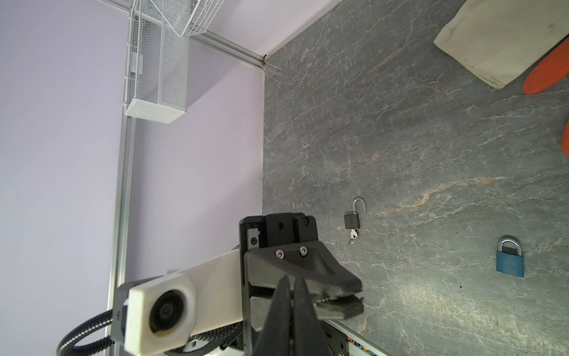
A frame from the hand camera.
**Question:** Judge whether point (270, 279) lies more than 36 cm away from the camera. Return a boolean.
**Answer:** false

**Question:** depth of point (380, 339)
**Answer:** about 41.0 cm

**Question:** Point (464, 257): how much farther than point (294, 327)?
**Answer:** about 24.1 cm

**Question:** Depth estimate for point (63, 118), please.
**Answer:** about 49.1 cm

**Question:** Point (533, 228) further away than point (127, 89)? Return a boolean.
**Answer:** false

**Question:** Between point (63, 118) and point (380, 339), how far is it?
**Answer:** about 80.5 cm

